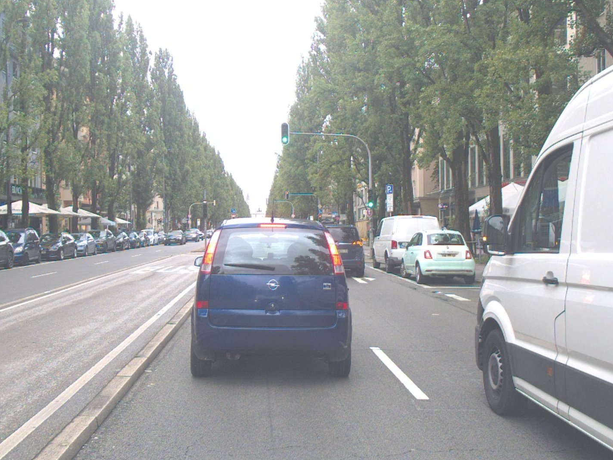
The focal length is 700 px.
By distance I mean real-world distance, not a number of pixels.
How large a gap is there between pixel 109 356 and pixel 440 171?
60.3 meters

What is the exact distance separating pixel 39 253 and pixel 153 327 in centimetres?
2659

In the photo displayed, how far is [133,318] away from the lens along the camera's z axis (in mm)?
10947

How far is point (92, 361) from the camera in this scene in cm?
745

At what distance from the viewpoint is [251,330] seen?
673 centimetres

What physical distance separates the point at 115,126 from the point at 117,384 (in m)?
65.8

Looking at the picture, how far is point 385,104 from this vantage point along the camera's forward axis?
47561mm

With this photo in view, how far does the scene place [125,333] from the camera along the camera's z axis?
943cm

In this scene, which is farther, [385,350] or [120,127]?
[120,127]

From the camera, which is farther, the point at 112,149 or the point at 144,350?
the point at 112,149

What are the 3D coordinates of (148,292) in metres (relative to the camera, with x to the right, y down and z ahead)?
(-3.52, 1.33, 15.41)

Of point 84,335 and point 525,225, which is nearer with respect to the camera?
point 525,225

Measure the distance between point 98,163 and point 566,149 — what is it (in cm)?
6016

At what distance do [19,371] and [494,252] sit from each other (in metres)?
4.71

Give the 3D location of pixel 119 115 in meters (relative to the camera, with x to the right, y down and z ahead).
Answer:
(-18.62, -10.86, 68.64)

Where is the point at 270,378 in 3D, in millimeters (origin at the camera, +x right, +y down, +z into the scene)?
(-347, 1356, 6698)

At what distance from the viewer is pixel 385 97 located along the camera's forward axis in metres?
47.6

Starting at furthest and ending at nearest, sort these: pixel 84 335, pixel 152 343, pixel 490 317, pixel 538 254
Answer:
pixel 84 335 > pixel 152 343 > pixel 490 317 > pixel 538 254

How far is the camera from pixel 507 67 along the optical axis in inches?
737

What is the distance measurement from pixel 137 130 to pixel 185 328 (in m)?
68.9

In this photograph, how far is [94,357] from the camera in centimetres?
759

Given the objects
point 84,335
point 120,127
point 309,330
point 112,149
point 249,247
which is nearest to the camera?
point 309,330

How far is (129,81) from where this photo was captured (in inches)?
2971
